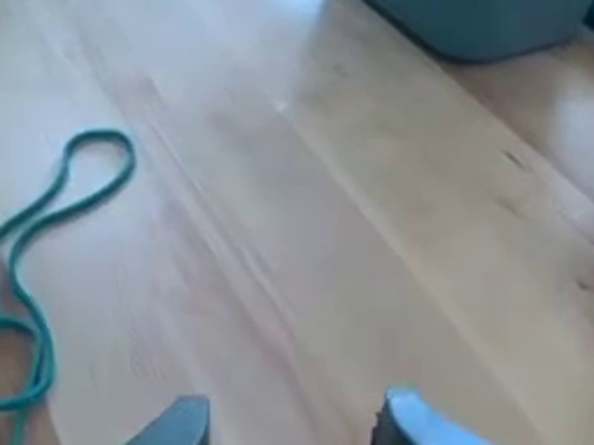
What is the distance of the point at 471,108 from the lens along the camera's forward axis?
0.359 meters

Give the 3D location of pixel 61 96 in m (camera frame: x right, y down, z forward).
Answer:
(-0.110, -0.059, 0.351)

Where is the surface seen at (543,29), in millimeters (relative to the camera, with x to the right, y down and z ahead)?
(118, -92, 386)

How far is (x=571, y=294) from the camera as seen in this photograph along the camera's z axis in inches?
10.75

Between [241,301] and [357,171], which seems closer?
[241,301]

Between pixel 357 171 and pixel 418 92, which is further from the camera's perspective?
pixel 418 92

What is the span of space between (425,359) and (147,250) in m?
0.107

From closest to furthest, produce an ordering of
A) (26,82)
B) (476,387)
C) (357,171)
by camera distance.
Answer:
(476,387) → (357,171) → (26,82)

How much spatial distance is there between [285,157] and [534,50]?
6.15 inches

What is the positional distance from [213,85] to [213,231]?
0.104m

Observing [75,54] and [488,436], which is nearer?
[488,436]

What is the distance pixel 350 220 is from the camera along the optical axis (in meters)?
0.297

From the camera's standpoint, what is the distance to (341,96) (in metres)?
0.362

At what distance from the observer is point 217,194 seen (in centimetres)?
30.3

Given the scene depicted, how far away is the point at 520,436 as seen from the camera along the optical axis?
0.227 meters

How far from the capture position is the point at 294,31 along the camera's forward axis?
0.407 m

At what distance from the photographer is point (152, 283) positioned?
0.868 ft

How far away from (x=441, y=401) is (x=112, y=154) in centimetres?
17.2

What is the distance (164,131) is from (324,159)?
2.84 inches

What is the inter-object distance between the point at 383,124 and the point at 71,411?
191mm

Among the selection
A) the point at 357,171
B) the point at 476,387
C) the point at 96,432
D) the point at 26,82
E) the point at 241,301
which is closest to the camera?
the point at 96,432

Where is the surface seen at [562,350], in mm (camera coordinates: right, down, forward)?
(87, 42, 253)

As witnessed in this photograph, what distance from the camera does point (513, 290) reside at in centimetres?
27.3
